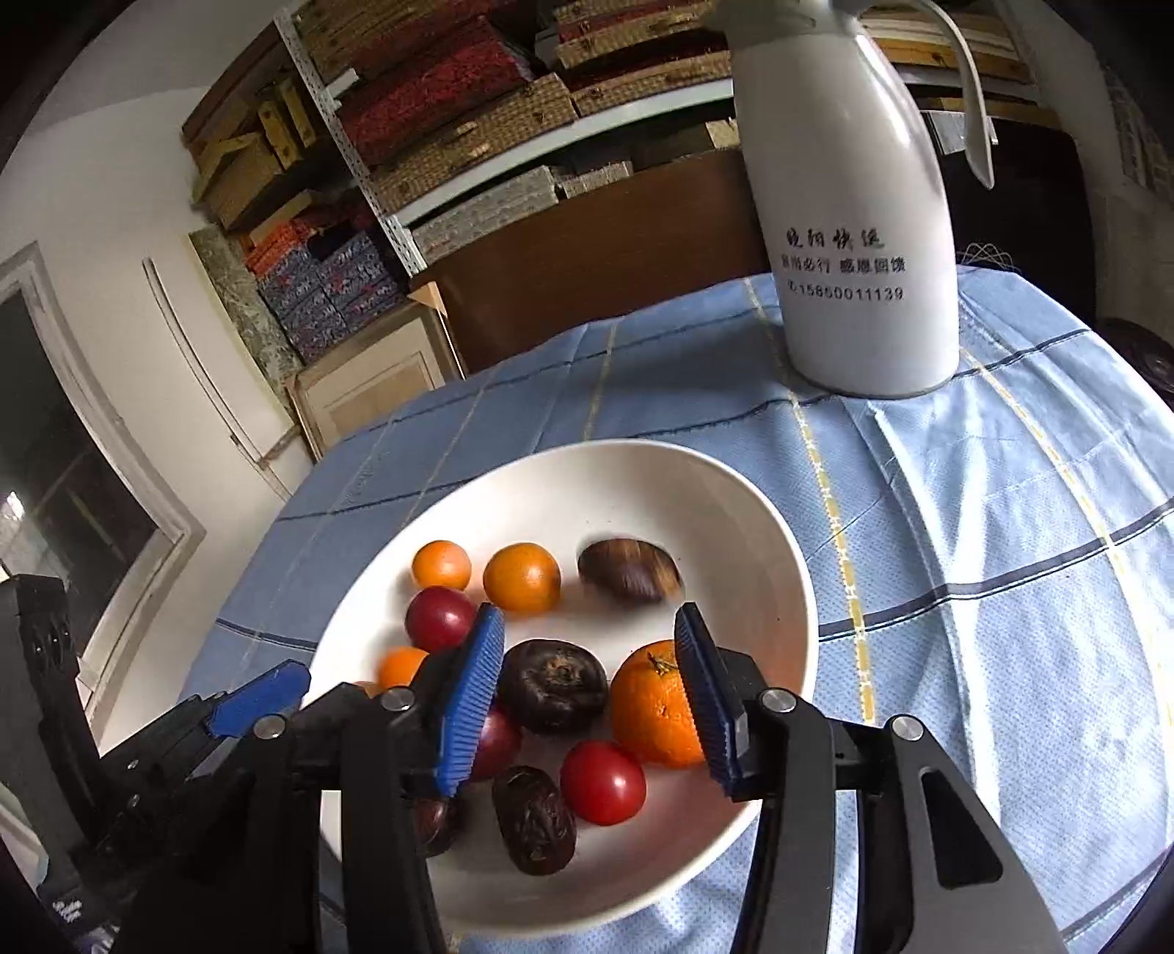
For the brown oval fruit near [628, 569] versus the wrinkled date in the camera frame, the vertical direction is up.
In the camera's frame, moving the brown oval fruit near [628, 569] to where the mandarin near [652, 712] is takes 0 cm to the right, 4 cm down and 6 cm back.
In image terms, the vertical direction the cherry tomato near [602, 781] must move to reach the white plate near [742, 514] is up.
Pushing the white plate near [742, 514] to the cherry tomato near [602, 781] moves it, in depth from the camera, closer
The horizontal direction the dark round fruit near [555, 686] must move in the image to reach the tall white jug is right.
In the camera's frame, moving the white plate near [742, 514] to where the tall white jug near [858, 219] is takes 8 cm to the right, 16 cm up and 1 cm back.
